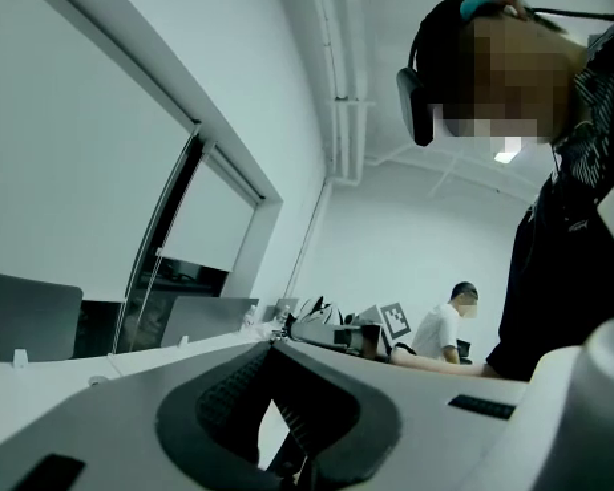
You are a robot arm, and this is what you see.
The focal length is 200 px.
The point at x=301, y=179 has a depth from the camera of 1.793 m.
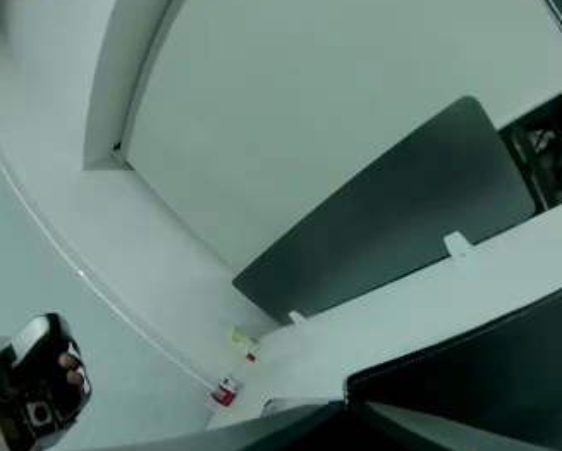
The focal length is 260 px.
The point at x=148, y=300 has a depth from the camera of 0.922 m.
